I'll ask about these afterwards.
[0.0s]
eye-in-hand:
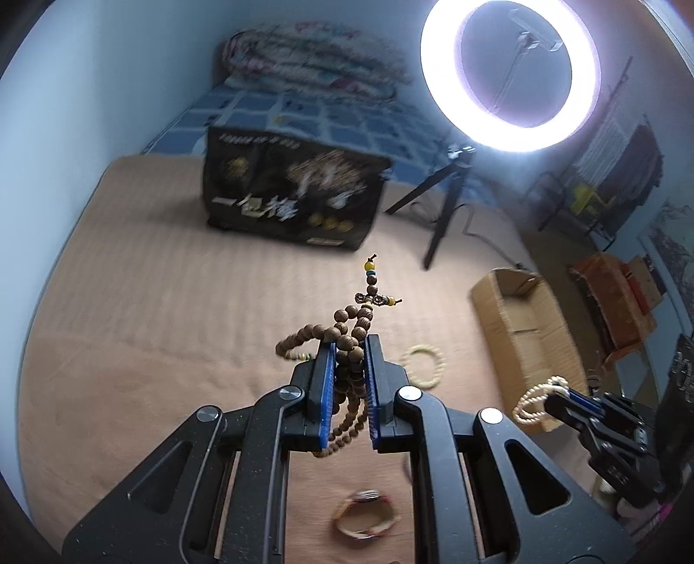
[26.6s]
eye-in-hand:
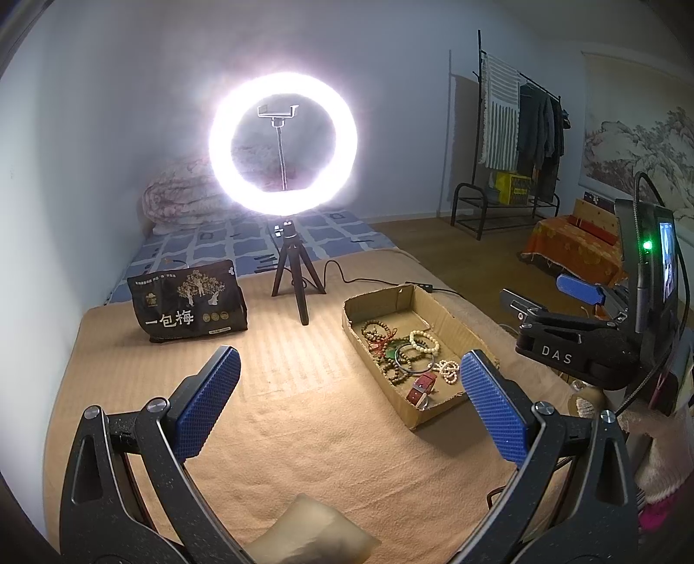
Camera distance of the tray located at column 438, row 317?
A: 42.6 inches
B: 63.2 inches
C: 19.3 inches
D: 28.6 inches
C
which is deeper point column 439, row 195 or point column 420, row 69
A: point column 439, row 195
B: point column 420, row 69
A
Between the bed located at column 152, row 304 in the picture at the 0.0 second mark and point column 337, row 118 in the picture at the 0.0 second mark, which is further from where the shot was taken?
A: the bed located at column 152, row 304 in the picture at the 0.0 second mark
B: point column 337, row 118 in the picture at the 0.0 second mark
B
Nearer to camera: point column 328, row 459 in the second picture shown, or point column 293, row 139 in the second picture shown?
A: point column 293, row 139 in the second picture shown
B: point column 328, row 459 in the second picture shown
B
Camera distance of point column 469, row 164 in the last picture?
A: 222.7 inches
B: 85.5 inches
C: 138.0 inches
B
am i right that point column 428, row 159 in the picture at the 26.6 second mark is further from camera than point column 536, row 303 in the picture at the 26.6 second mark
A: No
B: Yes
B
